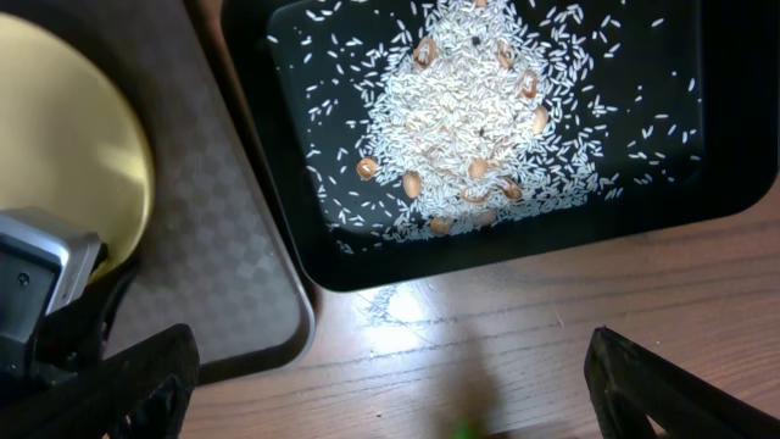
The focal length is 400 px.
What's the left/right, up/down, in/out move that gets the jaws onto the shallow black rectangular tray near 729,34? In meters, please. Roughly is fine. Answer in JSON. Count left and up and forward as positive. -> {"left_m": -0.19, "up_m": 0.07, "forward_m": 0.16}
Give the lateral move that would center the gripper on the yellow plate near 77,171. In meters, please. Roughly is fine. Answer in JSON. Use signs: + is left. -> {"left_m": 0.22}
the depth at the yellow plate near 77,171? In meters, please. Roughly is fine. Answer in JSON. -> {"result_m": 0.28}
